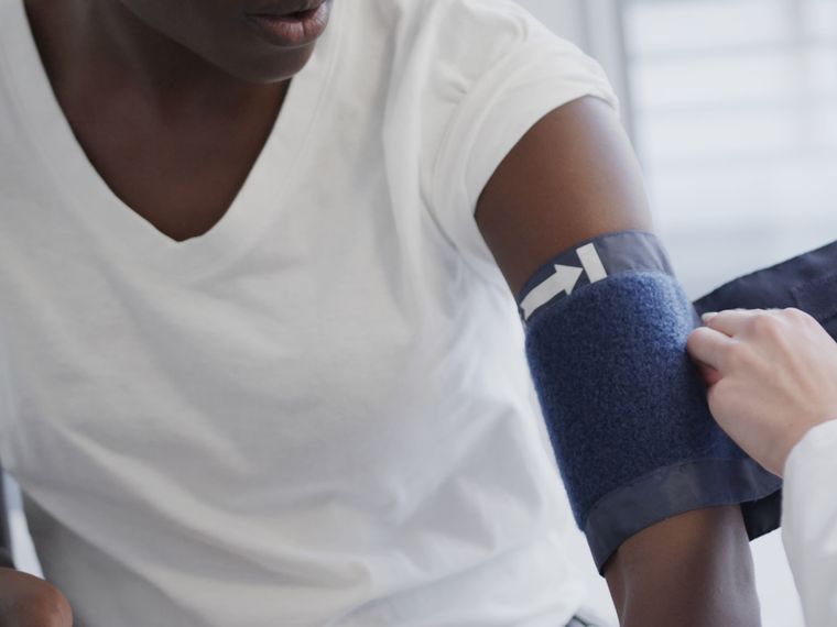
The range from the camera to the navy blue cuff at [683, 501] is 95.1 centimeters.
